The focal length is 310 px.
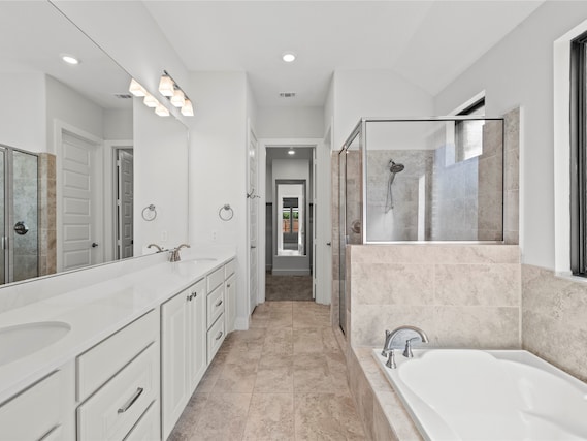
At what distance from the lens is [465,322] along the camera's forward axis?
2.01 metres

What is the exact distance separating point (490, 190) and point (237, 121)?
237cm

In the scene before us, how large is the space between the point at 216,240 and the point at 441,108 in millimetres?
2626

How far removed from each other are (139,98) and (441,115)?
2709 mm

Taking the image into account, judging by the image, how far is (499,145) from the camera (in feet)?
7.00

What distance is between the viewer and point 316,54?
2.92 m

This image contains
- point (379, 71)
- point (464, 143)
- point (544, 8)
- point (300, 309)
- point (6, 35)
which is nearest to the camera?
point (6, 35)

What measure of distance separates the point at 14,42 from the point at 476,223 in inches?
107

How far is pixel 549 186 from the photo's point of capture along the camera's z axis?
176 cm

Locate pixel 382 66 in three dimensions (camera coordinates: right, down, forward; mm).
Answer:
(901, -1564, 3156)

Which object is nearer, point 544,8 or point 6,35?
point 6,35

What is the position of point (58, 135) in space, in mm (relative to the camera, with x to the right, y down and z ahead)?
(-1079, -387, 1403)

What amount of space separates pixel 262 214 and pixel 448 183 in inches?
95.8

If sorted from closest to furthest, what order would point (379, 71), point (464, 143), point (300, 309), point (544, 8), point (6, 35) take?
point (6, 35), point (544, 8), point (464, 143), point (379, 71), point (300, 309)

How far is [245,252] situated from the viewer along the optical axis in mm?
3259

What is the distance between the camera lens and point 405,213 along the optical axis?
2331 millimetres

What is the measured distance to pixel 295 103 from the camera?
13.3 ft

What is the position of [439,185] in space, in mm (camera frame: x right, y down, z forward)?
(1118, -268, 2375)

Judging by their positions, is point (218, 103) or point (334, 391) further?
point (218, 103)

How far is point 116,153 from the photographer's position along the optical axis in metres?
1.86

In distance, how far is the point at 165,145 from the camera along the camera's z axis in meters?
2.63

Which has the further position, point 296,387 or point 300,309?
point 300,309

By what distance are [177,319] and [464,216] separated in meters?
2.04
